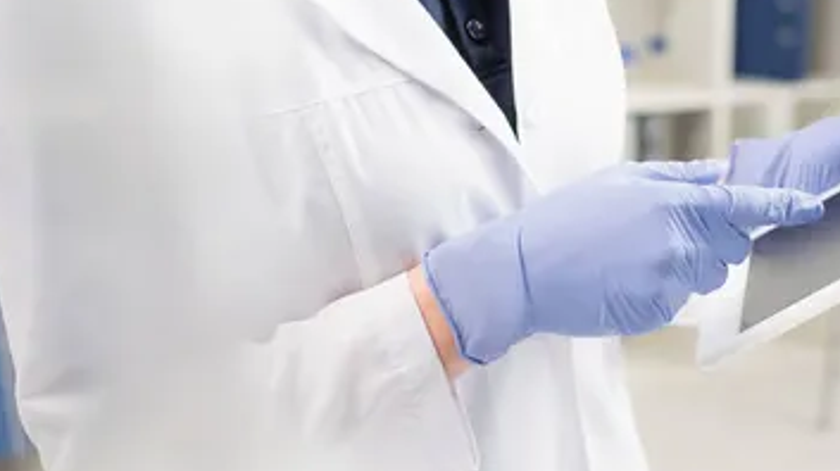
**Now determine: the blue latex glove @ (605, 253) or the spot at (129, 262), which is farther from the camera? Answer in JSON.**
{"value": "blue latex glove @ (605, 253)"}

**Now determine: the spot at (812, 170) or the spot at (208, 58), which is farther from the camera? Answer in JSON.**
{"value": "spot at (812, 170)"}

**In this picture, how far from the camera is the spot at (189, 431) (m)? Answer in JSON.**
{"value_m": 0.692}

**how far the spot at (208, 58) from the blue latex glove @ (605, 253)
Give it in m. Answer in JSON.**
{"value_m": 0.326}

